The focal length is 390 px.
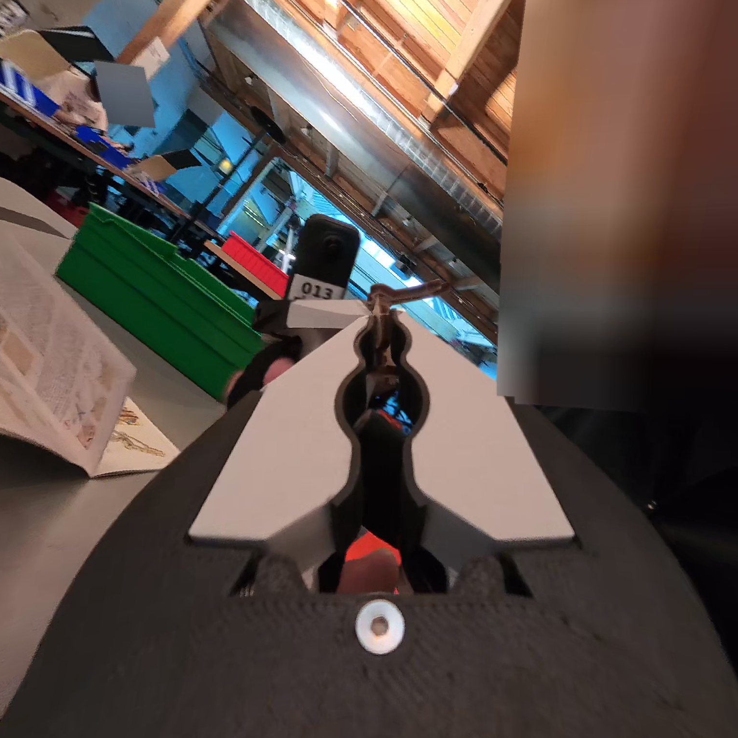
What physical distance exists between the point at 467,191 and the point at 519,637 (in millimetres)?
4359

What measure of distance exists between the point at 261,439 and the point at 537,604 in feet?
0.186

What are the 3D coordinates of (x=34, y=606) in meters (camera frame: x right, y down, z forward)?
(-0.143, 0.102, 0.177)

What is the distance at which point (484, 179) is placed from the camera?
431.1 centimetres

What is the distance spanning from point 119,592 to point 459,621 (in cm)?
4.8

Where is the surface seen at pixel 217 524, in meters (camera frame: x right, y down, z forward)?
(-0.025, 0.026, 0.067)

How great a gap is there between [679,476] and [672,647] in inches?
9.75

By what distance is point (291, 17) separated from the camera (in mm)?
3426

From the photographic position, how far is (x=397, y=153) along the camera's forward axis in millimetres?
4333

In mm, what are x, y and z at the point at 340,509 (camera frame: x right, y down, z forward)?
(-5, 25, 71)

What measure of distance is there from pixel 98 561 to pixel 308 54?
15.205 ft

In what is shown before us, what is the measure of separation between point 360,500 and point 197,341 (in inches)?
18.78

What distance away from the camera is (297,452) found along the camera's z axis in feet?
0.262

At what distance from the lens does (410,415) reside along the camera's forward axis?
0.106 m

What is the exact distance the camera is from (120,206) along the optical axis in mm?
3838

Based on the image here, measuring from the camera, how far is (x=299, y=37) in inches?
138.03

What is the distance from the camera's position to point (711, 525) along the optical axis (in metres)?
0.211

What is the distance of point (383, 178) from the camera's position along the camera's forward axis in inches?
174.68
